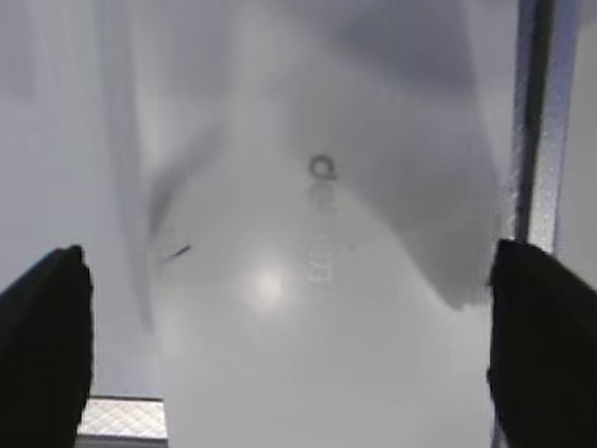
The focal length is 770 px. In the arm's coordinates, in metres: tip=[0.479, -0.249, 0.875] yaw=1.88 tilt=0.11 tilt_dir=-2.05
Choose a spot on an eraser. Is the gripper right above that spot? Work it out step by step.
Eraser: at (322, 131)
Spot straight below the gripper: (293, 237)
Offset right in the picture ≈ 0.004 m
Offset up in the picture ≈ 0.020 m
Picture right, in the arm's axes = (cos(yaw), sin(yaw)) = (cos(1.88), sin(1.88)) = (-0.304, 0.953)
Picture up, in the arm's axes = (-sin(yaw), cos(yaw)) = (-0.953, -0.304)
Move = offset right * picture right + offset up * picture up = 0.004 * (-0.304, 0.953) + 0.020 * (-0.953, -0.304) = (-0.020, -0.002) m
New position = tip + move = (0.479, -0.249) + (-0.020, -0.002) = (0.459, -0.251) m
Length of the move = sqrt((-0.020)^2 + (-0.002)^2) = 0.02010 m
Lined up (within 0.02 m)? 0.02010 >= 0.02, so no
